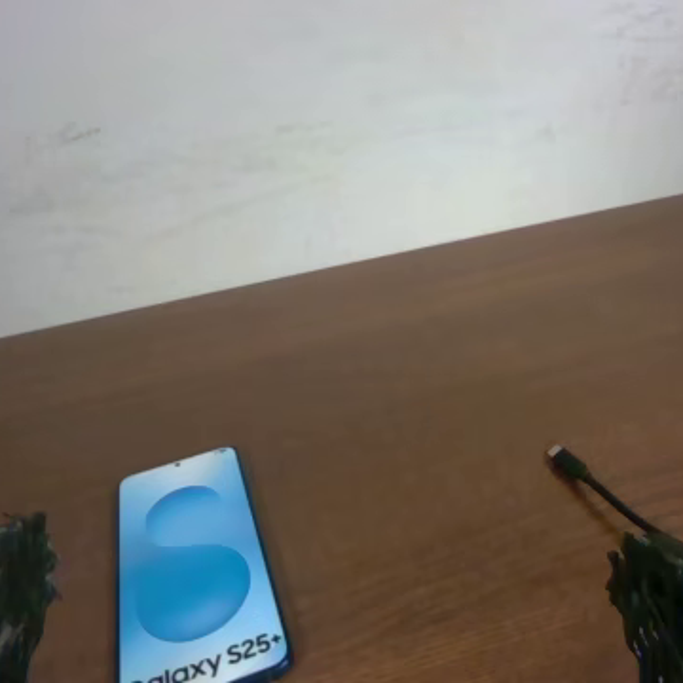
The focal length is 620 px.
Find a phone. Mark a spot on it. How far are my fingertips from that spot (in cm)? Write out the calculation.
Where the fingertips would meet: at (338, 561), depth ≈ 9.5 cm
Phone: at (202, 625), depth ≈ 28.4 cm
Forward = object depth - fingertip depth = 28.4 - 9.5 = 18.9 cm
Right of the fingertips ≈ -6.5 cm
Down from the fingertips ≈ 9.7 cm
Distance = sqrt(forward^2 + right^2 + down^2) = sqrt(18.9^2 + (-6.5)^2 + 9.7^2) = 22.2 cm
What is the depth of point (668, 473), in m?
0.339
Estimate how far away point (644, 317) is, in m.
0.487
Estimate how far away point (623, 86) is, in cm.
64.0
